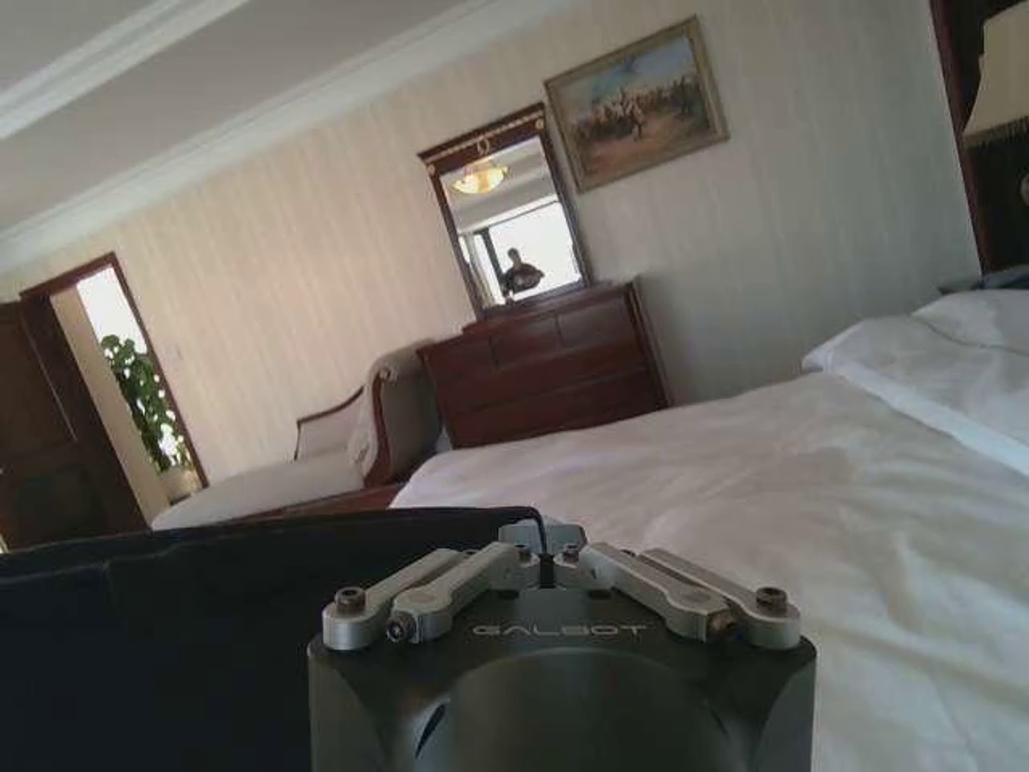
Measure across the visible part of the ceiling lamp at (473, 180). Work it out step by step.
Real span ≈ 31.9 cm
Edge pixels: (454, 187), (509, 169)
Span in pixels = √((509 - 454)² + (187 - 169)²) = 58 px
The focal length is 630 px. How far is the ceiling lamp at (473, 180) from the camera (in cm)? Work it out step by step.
Distance from the camera = focal length · real span / span in pixels = 630 · 31.9 / 58 = 346.5 cm
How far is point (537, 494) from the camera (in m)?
1.214
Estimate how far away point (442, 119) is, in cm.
344.0
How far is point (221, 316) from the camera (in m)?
4.090
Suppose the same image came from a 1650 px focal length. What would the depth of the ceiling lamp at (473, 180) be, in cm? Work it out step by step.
Distance from the camera = focal length · real span / span in pixels = 1650 · 31.9 / 58 = 907.5 cm
